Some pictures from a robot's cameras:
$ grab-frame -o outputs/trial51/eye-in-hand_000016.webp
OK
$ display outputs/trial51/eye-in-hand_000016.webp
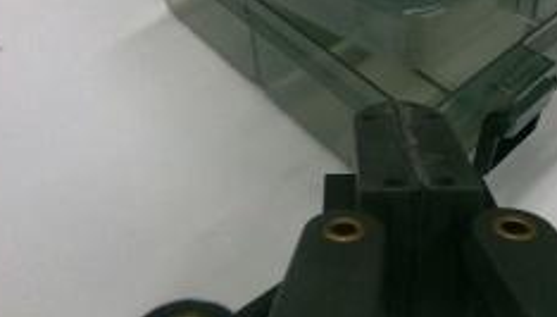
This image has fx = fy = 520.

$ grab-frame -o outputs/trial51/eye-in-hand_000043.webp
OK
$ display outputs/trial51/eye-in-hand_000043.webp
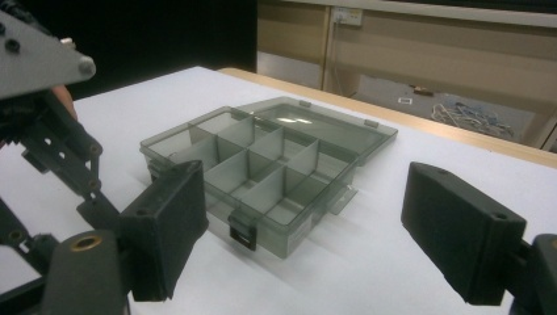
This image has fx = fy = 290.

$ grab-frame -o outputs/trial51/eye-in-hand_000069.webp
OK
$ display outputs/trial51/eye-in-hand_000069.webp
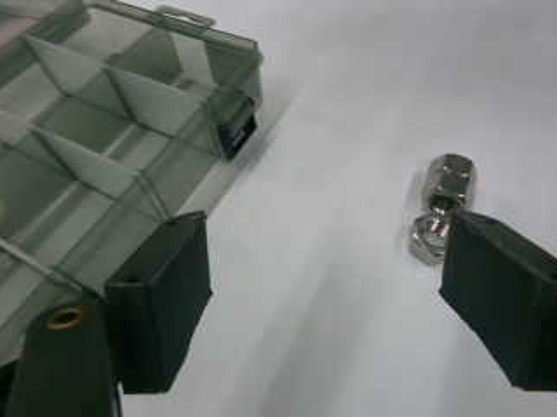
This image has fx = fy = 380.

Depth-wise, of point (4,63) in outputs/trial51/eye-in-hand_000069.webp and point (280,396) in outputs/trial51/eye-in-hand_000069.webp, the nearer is point (280,396) in outputs/trial51/eye-in-hand_000069.webp.
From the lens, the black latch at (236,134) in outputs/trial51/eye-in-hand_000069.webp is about 196 millimeters away.
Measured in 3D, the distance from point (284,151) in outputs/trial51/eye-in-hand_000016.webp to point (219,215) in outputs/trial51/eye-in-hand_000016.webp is 28 millimeters.
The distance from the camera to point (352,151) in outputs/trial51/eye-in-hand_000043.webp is 299 millimeters.
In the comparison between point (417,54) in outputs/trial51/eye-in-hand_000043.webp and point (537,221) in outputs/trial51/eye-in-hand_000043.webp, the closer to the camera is point (537,221) in outputs/trial51/eye-in-hand_000043.webp.
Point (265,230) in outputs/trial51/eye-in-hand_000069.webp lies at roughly 189 millimeters from the camera.
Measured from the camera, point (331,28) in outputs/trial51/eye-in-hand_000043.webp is 1657 millimeters away.
